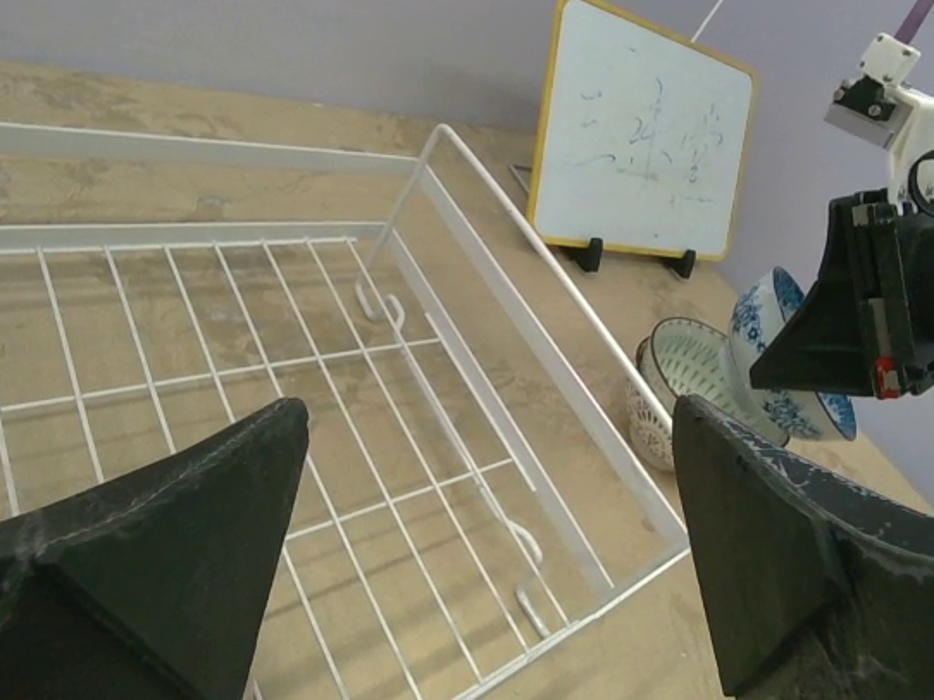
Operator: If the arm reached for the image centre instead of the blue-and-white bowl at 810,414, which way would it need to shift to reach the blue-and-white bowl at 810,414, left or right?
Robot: Right
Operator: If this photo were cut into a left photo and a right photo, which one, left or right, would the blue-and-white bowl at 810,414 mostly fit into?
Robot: Right
